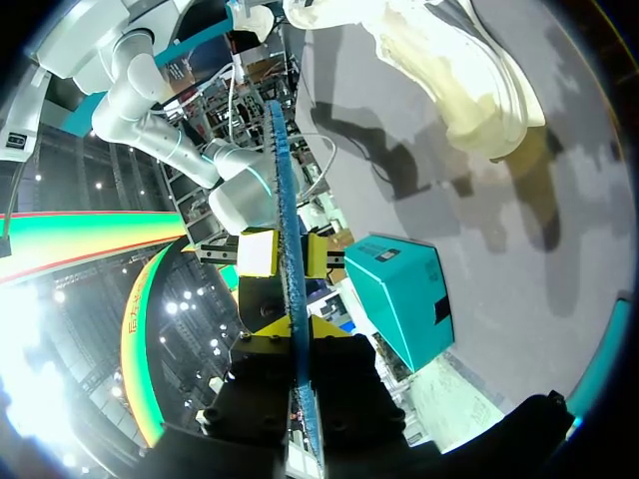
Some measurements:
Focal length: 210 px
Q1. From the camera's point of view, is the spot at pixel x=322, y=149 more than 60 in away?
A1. No.

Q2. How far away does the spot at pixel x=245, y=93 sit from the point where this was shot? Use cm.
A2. I'd estimate 219.8 cm.

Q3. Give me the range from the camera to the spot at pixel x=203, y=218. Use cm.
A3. I'd estimate 217.5 cm.

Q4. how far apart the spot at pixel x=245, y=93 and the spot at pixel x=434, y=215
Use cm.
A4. That's roughly 285.4 cm.

